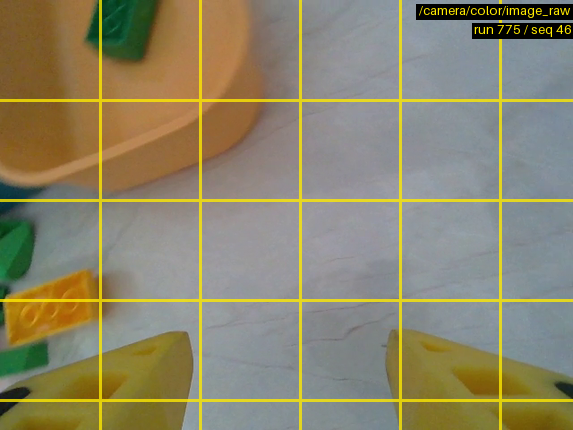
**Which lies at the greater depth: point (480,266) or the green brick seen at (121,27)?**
The green brick seen at (121,27).

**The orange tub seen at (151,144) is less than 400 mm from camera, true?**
Yep.

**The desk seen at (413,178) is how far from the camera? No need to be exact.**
About 194 mm.

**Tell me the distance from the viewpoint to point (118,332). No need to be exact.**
About 225 mm.

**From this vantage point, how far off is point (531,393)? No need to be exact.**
About 60 mm.

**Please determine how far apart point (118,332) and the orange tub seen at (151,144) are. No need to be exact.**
About 132 mm.

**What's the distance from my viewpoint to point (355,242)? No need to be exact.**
About 196 mm.

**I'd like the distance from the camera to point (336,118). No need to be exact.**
About 211 mm.

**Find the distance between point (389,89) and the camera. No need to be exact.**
About 206 mm.

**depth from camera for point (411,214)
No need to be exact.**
About 191 mm.

